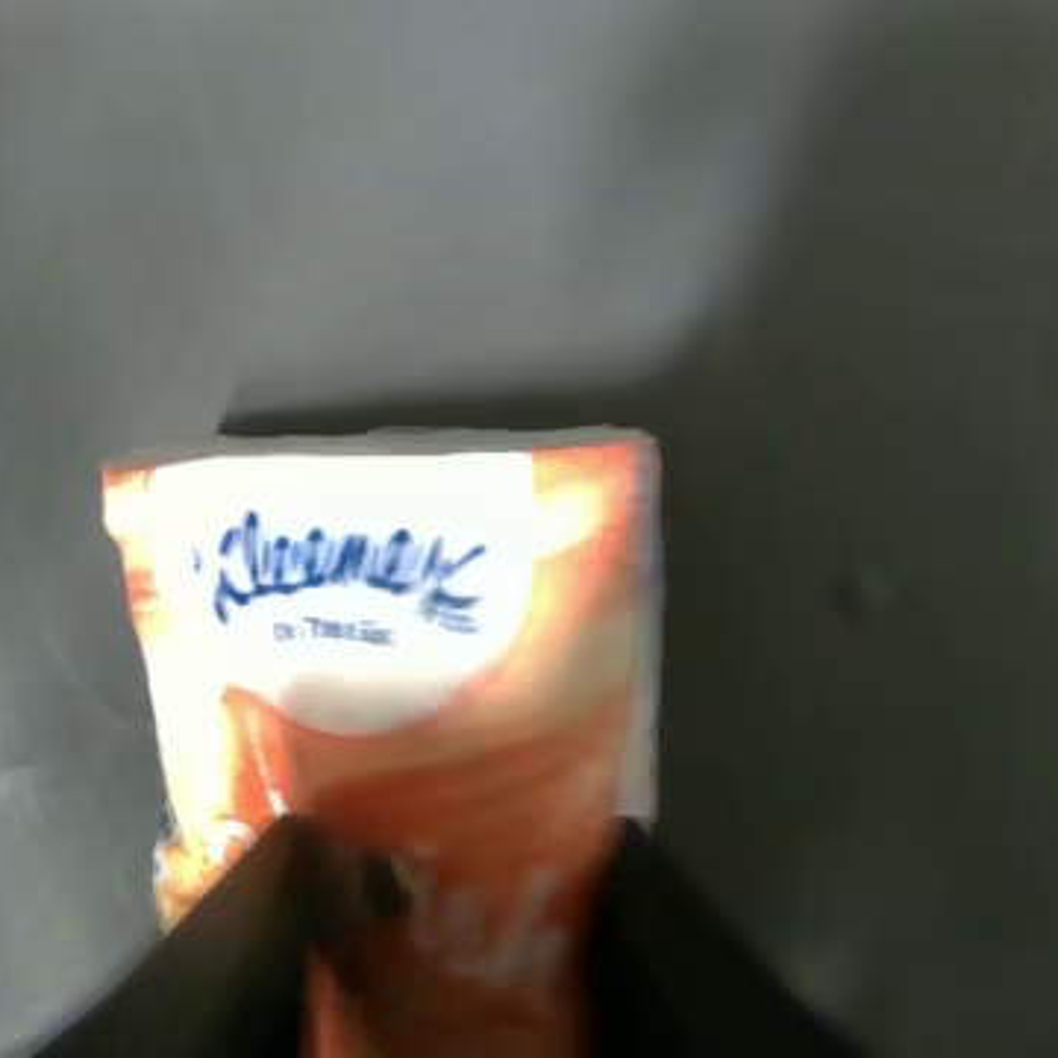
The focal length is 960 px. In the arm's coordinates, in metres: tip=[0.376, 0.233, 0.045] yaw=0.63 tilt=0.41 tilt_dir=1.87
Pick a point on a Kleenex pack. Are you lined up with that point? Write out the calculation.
Kleenex pack: pixel (392, 615)
Where the gripper would land: (435, 868)
Offset right in the image ≈ -0.006 m
Offset up in the image ≈ 0.028 m
Image right, in the arm's axes = (cos(yaw), sin(yaw)) = (cos(0.63), sin(0.63)) = (0.808, 0.589)
Image up, in the arm's axes = (-sin(yaw), cos(yaw)) = (-0.589, 0.808)
Move = offset right × image right + offset up × image up = -0.006 × (0.808, 0.589) + 0.028 × (-0.589, 0.808) = (-0.021, 0.019) m
Goal = tip + move = (0.376, 0.233) + (-0.021, 0.019) = (0.355, 0.252) m
Length of the move = √((-0.021)² + 0.019²) = 0.028 m
Lined up (within 0.02 m)? 0.028 ≥ 0.02, so no
